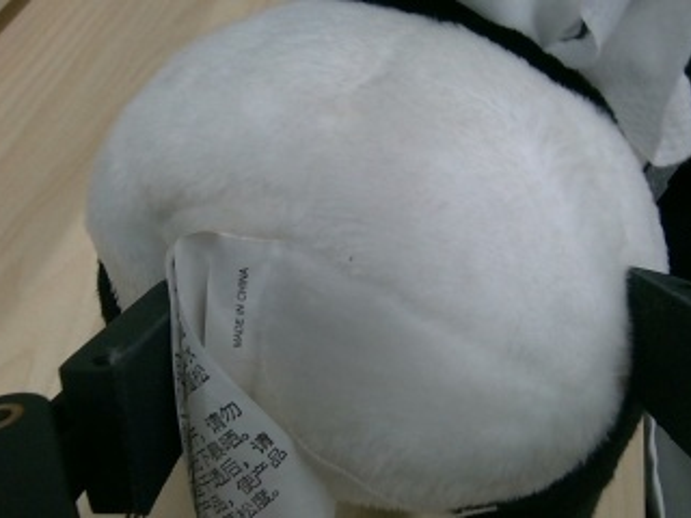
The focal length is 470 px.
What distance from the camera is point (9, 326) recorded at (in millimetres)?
178

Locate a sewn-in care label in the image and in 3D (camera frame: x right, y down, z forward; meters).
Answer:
(227,426), at (-0.017, 0.024, 0.068)

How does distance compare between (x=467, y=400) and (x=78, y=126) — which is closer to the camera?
(x=467, y=400)

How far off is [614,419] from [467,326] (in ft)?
0.109

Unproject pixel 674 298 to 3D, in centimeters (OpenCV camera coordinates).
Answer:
(5.2, 0.6, 7.0)

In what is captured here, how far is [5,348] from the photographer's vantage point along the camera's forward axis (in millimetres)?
175

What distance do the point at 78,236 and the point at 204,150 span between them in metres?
0.149

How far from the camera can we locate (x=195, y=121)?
76mm

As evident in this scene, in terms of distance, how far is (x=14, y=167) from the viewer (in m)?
0.206

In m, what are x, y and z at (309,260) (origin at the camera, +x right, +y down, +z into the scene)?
(-0.005, 0.000, 0.066)

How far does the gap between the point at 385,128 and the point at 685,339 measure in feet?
0.184

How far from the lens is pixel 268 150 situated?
71mm

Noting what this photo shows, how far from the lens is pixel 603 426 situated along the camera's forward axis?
72mm

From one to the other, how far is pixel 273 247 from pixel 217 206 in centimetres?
1.2

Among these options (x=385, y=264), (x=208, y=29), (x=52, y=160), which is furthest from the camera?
(x=208, y=29)

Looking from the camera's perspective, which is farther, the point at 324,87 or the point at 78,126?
the point at 78,126

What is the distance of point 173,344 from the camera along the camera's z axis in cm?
7.2

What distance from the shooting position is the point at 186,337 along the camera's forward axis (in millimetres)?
69
